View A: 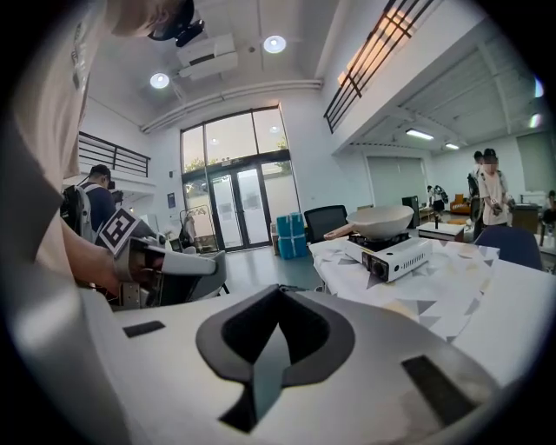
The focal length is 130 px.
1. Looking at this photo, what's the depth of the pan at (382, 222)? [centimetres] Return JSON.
{"answer_cm": 40}
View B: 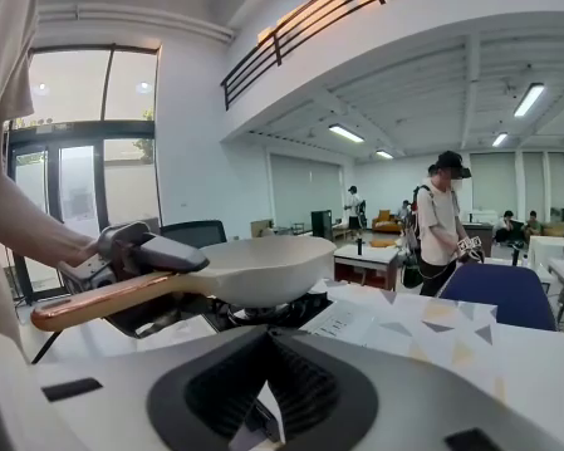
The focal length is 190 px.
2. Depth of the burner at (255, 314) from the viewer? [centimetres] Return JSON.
{"answer_cm": 33}
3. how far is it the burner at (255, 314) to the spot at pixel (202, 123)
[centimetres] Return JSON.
{"answer_cm": 390}
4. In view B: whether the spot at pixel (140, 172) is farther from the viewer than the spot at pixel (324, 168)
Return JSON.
{"answer": false}
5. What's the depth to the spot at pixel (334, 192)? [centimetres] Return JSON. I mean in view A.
{"answer_cm": 364}
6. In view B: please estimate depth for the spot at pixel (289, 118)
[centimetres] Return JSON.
{"answer_cm": 339}
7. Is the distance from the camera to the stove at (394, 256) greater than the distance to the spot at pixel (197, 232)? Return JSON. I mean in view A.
{"answer": false}
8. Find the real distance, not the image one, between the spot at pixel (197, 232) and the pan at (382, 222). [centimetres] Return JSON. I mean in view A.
{"answer_cm": 458}
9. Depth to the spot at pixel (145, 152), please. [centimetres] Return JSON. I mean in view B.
{"answer_cm": 279}
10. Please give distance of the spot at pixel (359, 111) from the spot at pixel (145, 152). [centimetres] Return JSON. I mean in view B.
{"answer_cm": 395}
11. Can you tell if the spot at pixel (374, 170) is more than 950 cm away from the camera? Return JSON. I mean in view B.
{"answer": false}
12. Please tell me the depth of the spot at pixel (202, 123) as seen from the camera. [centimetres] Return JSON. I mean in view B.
{"answer_cm": 324}
